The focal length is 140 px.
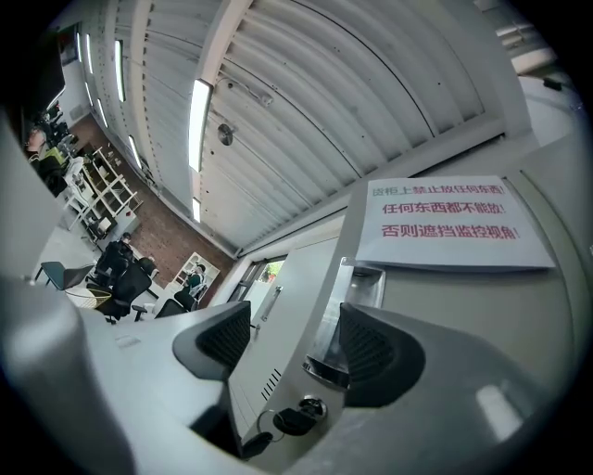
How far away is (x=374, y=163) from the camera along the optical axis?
1.035 meters

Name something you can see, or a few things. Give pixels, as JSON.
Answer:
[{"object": "keys", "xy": [295, 420]}, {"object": "recessed handle", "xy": [367, 286]}, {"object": "printed notice", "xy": [449, 223]}]

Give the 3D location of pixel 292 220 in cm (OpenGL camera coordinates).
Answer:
(-1.3, 21.8, -206.5)

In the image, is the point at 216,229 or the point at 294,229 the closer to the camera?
the point at 294,229

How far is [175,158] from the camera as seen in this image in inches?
84.92

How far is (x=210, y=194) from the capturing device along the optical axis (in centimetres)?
267.5

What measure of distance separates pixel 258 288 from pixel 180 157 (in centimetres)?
299.8

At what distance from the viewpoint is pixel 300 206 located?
6.069 ft

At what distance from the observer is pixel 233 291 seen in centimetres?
343.7

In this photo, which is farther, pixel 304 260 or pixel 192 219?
pixel 192 219

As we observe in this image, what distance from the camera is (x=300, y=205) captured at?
1833 millimetres

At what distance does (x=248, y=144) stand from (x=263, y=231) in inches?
69.11

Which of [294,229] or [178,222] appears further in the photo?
[178,222]

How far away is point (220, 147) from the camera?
1.605 meters

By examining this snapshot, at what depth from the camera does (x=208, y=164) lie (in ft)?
6.484

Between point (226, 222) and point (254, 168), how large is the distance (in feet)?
7.076

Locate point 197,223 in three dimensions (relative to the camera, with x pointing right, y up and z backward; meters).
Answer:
(-3.081, 0.385, -4.036)

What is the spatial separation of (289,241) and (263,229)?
3.048 feet
